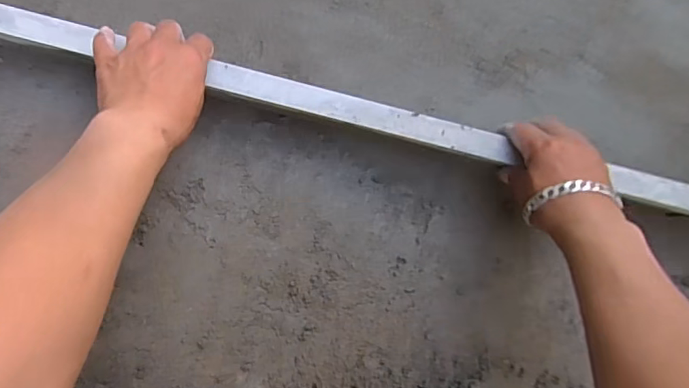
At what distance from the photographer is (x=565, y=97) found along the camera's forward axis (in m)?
0.633

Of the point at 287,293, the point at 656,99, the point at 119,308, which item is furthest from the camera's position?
the point at 656,99

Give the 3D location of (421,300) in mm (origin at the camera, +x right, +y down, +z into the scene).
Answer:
(78, 114, 552)

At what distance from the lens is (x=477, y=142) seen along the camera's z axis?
521 mm

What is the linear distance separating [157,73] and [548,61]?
18.34 inches

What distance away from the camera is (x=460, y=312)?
56.5 cm

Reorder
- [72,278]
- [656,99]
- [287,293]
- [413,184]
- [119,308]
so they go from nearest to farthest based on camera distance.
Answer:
[72,278], [119,308], [287,293], [413,184], [656,99]

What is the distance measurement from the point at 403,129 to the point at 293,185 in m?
0.124

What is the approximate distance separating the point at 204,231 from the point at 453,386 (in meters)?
0.312

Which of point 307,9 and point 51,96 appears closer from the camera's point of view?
point 51,96

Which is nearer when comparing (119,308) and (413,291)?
(119,308)

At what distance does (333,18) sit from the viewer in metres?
0.561

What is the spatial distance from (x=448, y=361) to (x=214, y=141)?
341 mm

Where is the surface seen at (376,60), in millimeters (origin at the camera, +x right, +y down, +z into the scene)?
(31, -146, 568)

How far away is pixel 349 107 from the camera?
1.598ft

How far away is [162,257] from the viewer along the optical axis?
0.473 m

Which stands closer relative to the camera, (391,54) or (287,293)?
(287,293)

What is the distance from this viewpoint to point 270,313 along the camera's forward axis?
49.8cm

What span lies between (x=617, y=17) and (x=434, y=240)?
35.1cm

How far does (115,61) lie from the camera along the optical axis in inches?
14.74

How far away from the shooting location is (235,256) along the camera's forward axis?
1.626 ft

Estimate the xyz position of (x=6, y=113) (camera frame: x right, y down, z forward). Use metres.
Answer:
(-0.331, -0.080, 0.445)

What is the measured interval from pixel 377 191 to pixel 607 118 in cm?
29.3
